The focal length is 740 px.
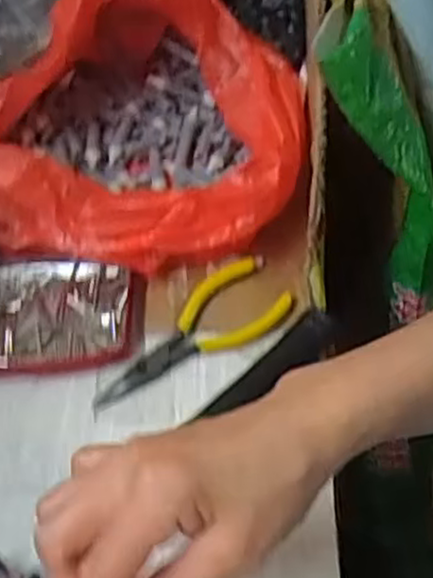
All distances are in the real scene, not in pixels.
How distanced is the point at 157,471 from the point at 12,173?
23.6cm

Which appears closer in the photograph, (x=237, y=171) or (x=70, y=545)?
(x=70, y=545)

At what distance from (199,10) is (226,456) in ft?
1.120

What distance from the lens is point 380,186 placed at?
0.598 meters

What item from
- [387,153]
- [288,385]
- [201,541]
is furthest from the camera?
[387,153]

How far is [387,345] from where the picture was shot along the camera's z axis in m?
0.333

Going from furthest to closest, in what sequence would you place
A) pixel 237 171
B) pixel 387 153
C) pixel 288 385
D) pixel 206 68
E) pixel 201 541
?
pixel 206 68 → pixel 237 171 → pixel 387 153 → pixel 288 385 → pixel 201 541

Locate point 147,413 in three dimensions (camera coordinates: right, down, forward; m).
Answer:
(-0.038, 0.068, 0.406)

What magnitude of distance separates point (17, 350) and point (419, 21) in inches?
11.80

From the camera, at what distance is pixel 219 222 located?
1.450ft

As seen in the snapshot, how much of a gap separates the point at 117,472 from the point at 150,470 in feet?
0.071

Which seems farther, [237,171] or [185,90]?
[185,90]

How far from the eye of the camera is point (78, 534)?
267 mm

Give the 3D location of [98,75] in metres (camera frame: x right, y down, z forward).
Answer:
(-0.094, -0.171, 0.602)

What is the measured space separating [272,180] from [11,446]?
21.5cm

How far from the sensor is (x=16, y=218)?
1.458ft

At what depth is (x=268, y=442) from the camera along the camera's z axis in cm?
27.4

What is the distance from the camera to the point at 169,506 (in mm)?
253

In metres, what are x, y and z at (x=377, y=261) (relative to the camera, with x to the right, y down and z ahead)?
(0.141, -0.024, 0.648)

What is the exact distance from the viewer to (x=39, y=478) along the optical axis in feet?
1.283

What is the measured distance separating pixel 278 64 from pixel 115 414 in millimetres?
269

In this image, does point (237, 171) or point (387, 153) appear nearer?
point (387, 153)

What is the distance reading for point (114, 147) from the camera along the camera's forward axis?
21.42 inches
